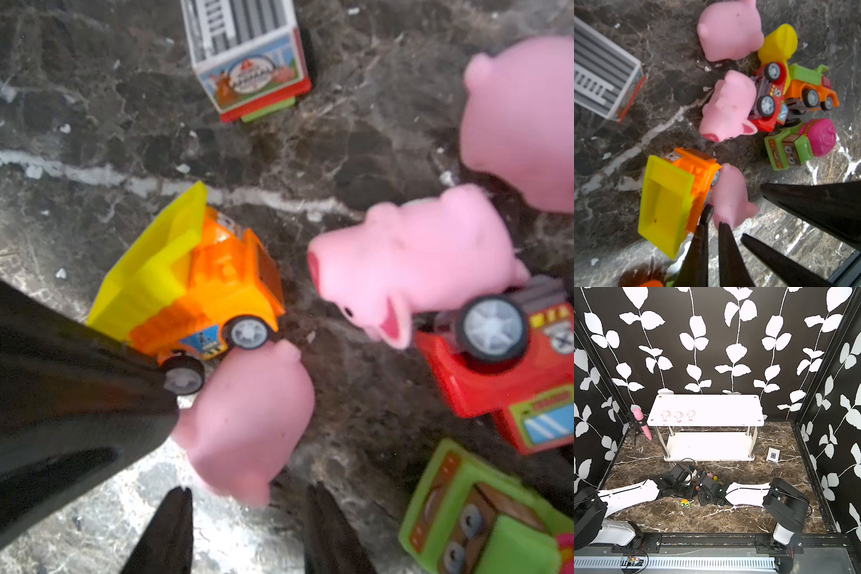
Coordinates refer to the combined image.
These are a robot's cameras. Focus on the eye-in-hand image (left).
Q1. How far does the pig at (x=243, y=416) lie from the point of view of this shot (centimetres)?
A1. Looks like 10 cm.

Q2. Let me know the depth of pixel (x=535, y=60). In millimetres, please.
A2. I'd say 91 mm.

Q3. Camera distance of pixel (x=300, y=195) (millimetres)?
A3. Around 121 mm.

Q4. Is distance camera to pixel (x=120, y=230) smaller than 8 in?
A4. yes

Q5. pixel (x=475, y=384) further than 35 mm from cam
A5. yes

